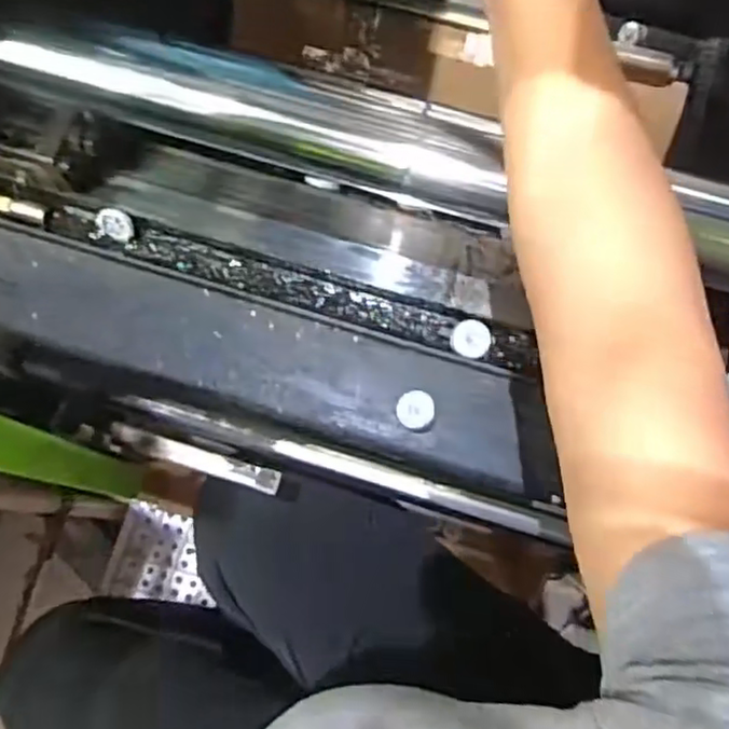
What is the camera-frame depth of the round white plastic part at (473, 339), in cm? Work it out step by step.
Opposite edges: (449, 339), (492, 339)
Real span across the line of sight ≈ 3.3 cm
Span in the image = 492 - 449 = 43 px
Focal length ≈ 710 px
Distance = focal length × real span / span in the image = 710 × 3.3 / 43 = 54.5 cm
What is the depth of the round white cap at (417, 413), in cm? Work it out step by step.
Opposite edges: (415, 389), (415, 432)
Real span across the line of sight ≈ 3.2 cm
Span in the image = 432 - 389 = 43 px
Distance = focal length × real span / span in the image = 710 × 3.2 / 43 = 52.8 cm
